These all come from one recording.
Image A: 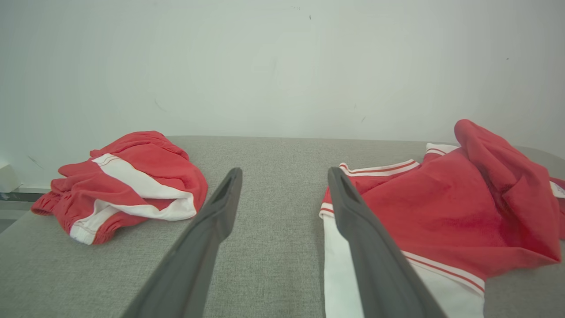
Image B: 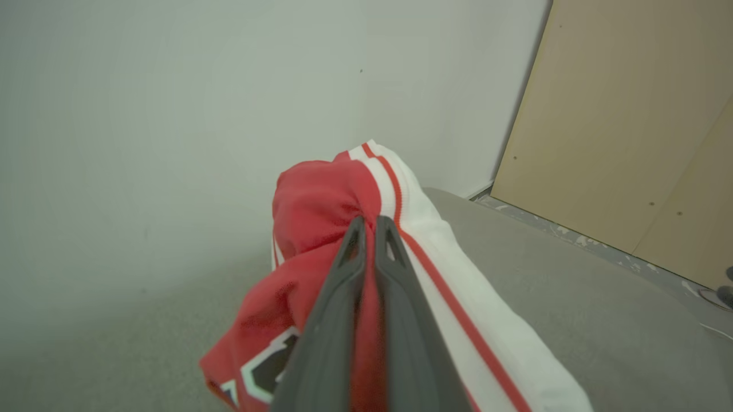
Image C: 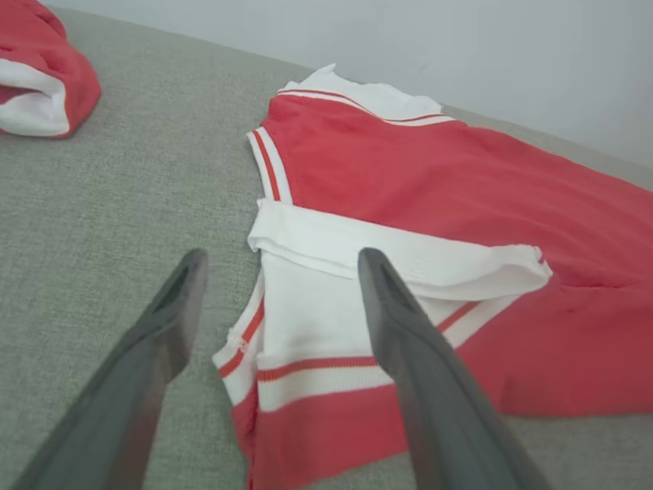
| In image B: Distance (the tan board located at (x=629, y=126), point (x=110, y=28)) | 130.8 centimeters |
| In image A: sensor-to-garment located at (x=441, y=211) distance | 23.0 centimeters |
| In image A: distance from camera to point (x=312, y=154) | 38.2 centimeters |
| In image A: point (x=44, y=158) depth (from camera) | 63.5 centimeters |
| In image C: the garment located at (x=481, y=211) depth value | 24.5 centimeters |
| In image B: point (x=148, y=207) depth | 36.2 centimeters |
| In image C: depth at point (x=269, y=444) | 12.2 centimeters |
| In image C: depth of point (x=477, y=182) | 27.6 centimeters |
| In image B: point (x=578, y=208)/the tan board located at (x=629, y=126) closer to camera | the tan board located at (x=629, y=126) |
